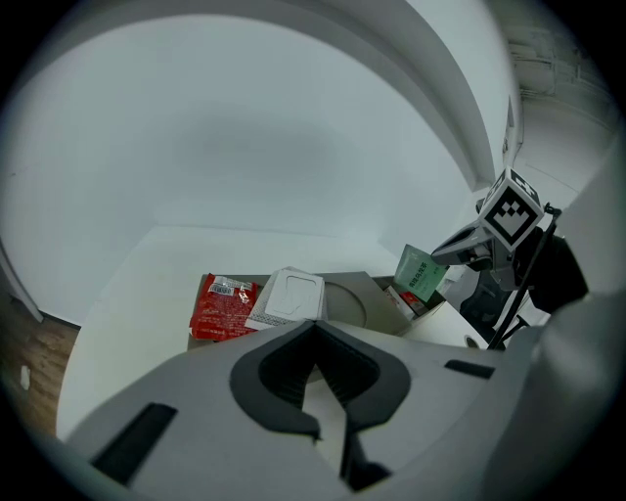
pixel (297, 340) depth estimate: 3.2 inches
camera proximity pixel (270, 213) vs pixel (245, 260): Pixel (245, 260)
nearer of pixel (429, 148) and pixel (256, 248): Pixel (256, 248)
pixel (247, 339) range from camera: 2.9 inches
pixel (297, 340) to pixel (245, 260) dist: 9.9 inches
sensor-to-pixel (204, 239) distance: 12.1 inches
